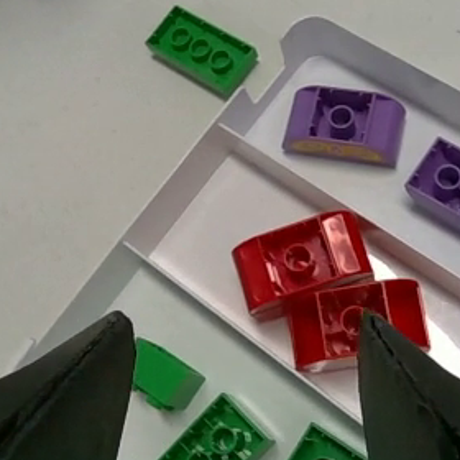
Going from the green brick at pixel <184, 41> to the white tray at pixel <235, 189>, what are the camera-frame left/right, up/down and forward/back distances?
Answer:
right 3 centimetres, down 9 centimetres, back 3 centimetres
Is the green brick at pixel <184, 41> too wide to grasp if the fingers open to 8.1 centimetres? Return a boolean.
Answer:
false
